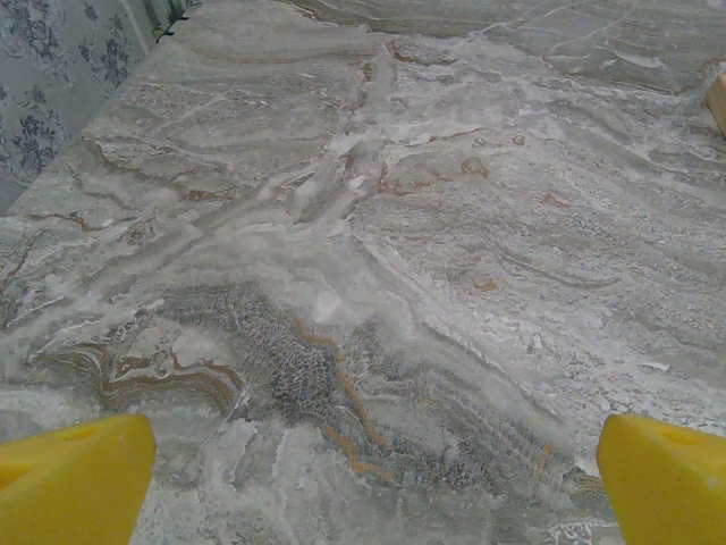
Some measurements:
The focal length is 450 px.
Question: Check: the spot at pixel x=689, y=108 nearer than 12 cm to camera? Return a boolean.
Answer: false

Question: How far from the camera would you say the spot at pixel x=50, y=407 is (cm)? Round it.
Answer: 16

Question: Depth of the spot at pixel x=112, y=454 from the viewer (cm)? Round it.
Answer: 8

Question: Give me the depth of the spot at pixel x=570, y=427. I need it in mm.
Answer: 148

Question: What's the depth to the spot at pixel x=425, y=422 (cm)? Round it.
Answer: 15

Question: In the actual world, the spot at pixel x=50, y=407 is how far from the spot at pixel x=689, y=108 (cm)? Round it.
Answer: 34

